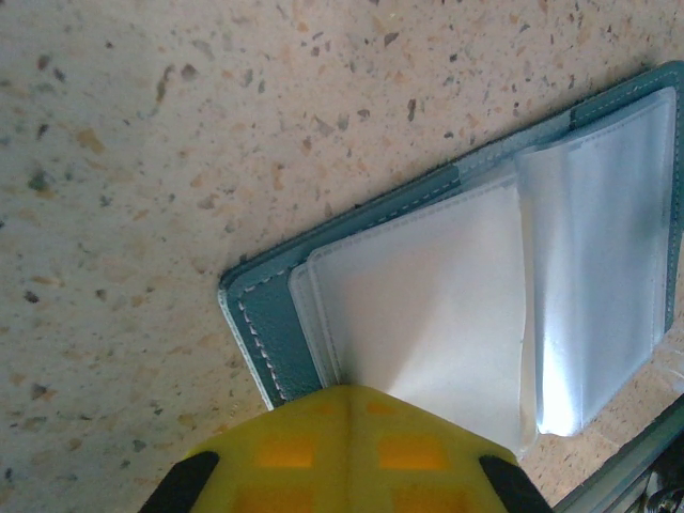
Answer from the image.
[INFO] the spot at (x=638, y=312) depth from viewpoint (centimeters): 16
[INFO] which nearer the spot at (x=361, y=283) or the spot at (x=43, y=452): spot at (x=43, y=452)
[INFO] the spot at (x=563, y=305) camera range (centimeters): 13
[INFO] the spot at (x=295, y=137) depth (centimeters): 7
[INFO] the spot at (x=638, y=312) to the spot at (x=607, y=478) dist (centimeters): 17
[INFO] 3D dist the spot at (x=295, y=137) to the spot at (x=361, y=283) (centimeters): 3
